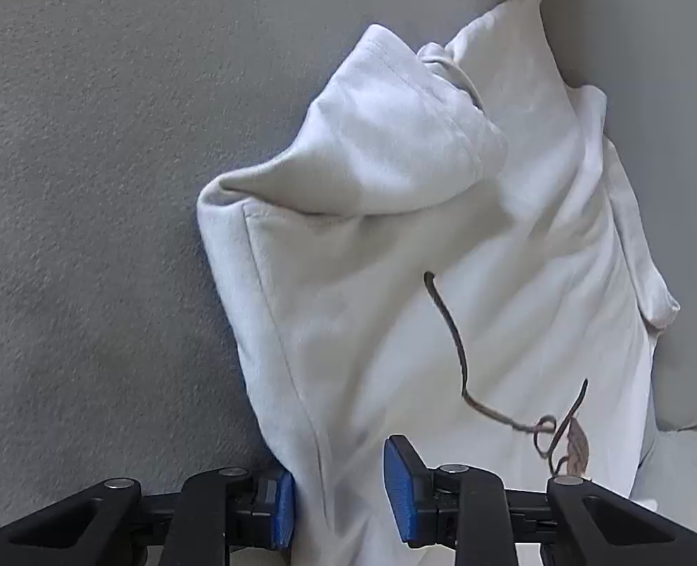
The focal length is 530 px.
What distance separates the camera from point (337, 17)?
0.702 ft

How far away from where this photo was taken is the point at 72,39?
0.11 meters

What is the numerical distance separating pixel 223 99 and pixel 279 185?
3.4 cm

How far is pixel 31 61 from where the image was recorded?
0.340 feet

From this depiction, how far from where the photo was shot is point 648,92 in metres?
0.47

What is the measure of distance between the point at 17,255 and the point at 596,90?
0.55 metres

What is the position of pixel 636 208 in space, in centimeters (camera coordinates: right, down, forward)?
(31.8, -8.8, 51.0)

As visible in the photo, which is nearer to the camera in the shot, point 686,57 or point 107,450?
point 107,450

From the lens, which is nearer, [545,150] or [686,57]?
[545,150]

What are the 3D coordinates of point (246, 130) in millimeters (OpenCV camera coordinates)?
(-31, -47, 155)

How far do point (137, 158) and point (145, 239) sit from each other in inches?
0.86

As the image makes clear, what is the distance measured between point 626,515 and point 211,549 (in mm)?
71

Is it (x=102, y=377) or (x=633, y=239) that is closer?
(x=102, y=377)

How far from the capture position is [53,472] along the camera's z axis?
9.6 cm

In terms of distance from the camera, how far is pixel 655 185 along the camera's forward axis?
498mm

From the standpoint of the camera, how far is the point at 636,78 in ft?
1.55

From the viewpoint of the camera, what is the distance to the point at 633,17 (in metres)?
0.45
